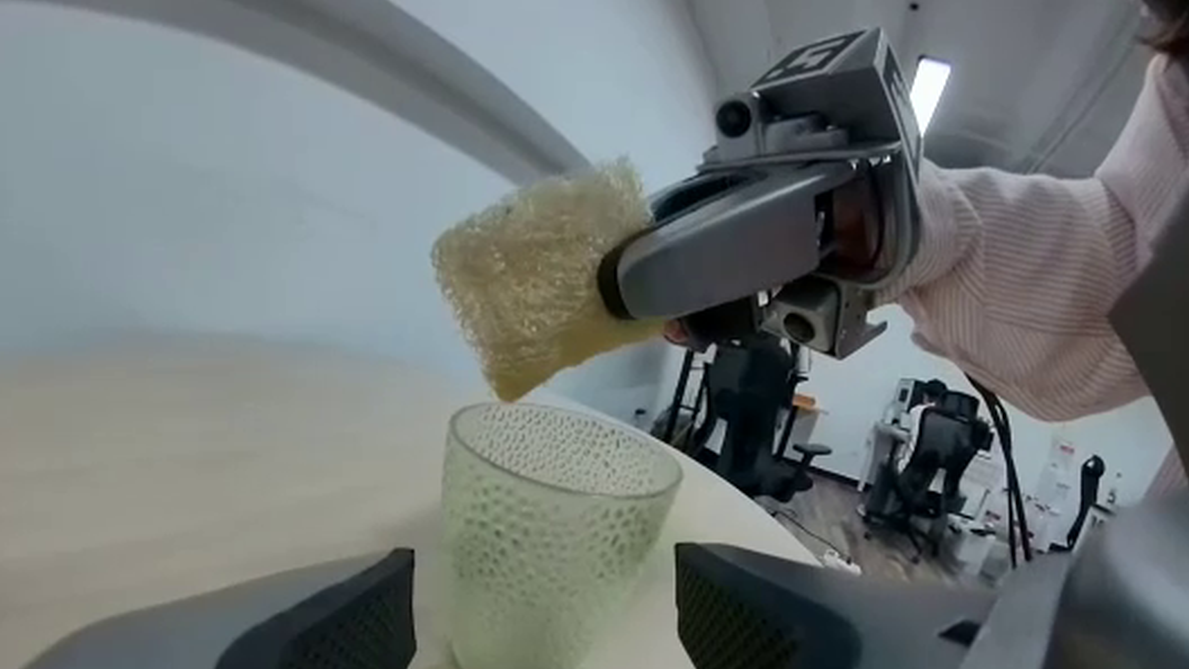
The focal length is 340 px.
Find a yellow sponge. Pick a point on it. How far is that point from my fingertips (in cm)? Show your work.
Where the fingertips would meet: at (578, 539), depth ≈ 11.0 cm
Yellow sponge: at (532, 273), depth ≈ 9.6 cm
Ahead = object depth - fingertip depth = 9.6 - 11.0 = -1.4 cm
Right of the fingertips ≈ -1.5 cm
Down from the fingertips ≈ -8.6 cm
Total distance = √(ahead² + right² + down²) = √((-1.4)² + (-1.5)² + (-8.6)²) = 8.8 cm
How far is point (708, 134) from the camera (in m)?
1.78
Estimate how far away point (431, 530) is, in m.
0.19
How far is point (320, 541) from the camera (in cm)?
15.0
